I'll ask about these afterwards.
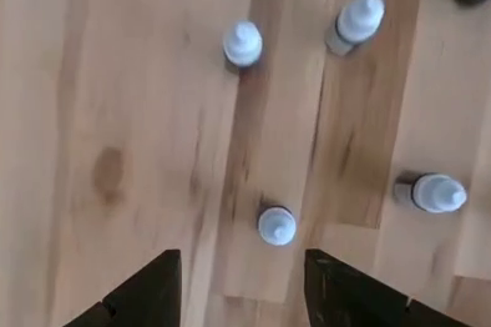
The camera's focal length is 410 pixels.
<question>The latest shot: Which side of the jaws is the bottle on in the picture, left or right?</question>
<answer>right</answer>
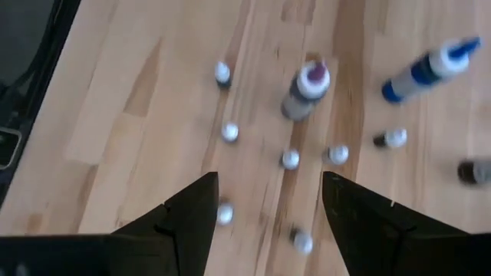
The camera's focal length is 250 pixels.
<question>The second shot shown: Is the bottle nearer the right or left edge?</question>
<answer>right</answer>
